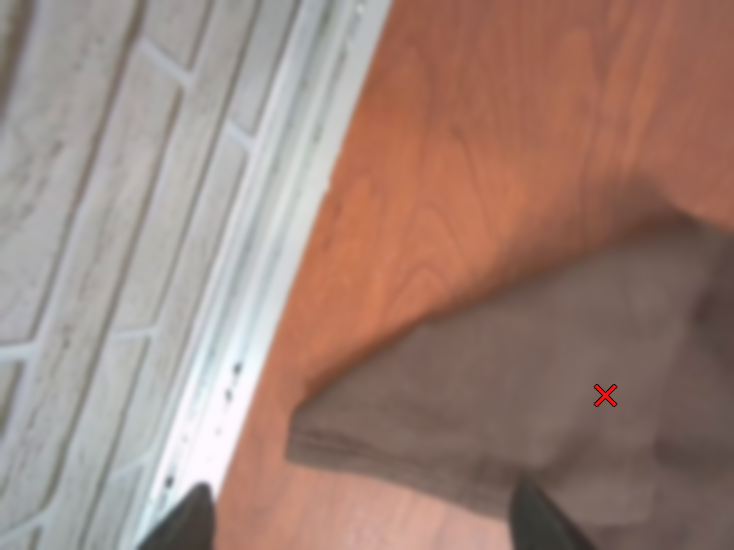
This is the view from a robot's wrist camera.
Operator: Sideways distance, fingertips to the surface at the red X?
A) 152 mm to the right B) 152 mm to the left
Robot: A
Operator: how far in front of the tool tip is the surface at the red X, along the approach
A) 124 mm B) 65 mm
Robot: A
